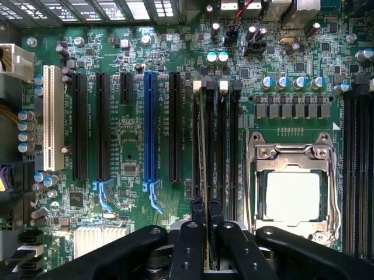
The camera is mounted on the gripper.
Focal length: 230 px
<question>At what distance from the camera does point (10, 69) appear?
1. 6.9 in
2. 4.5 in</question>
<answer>1. 6.9 in</answer>
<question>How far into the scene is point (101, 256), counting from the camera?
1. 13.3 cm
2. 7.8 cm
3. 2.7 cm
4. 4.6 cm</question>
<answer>2. 7.8 cm</answer>
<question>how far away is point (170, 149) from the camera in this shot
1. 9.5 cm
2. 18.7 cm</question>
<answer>2. 18.7 cm</answer>
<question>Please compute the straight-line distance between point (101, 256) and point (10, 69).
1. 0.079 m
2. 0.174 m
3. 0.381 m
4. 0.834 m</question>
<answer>2. 0.174 m</answer>
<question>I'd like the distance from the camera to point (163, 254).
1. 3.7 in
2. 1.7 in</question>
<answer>1. 3.7 in</answer>
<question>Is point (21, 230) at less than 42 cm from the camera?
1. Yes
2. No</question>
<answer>1. Yes</answer>
